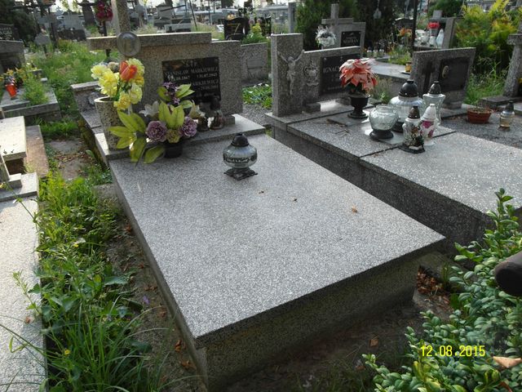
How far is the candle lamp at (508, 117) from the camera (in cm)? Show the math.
Edges: (512, 101), (502, 129)
True size ≈ 24.8 cm
Size in the image = √((512 − 502)² + (129 − 101)²) = 30 px
Focal length ≈ 360 px
Depth = focal length × true size ÷ size in the image = 360 × 24.8 ÷ 30 = 297.6 cm
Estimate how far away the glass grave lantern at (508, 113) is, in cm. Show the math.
Edges: (512, 101), (502, 128)
True size ≈ 24.5 cm
Size in the image = √((512 − 502)² + (128 − 101)²) = 29 px
Depth = focal length × true size ÷ size in the image = 360 × 24.5 ÷ 29 = 304.1 cm
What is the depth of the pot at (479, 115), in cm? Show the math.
Edges: (466, 114), (491, 115)
True size ≈ 23.9 cm
Size in the image = √((491 − 466)² + (115 − 114)²) = 25 px
Depth = focal length × true size ÷ size in the image = 360 × 23.9 ÷ 25 = 344.2 cm
